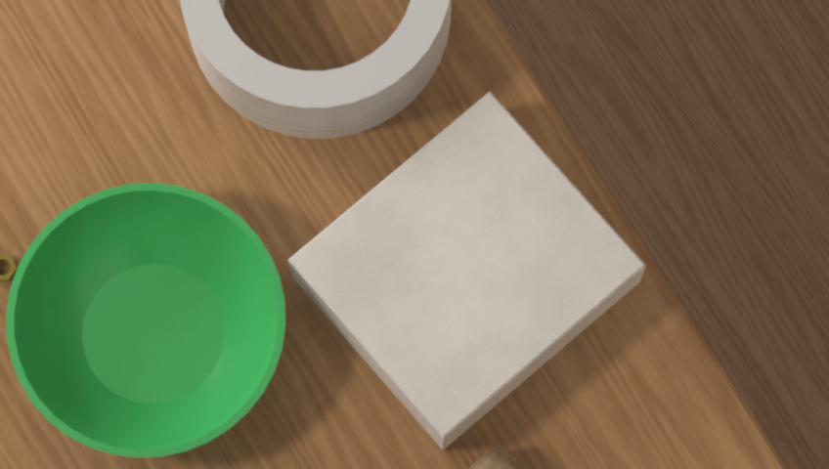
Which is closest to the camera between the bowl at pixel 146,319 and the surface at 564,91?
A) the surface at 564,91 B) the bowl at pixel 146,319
B) the bowl at pixel 146,319
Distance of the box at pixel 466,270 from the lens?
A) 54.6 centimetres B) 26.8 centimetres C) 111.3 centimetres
C) 111.3 centimetres
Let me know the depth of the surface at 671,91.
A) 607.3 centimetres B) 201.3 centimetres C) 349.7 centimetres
B) 201.3 centimetres
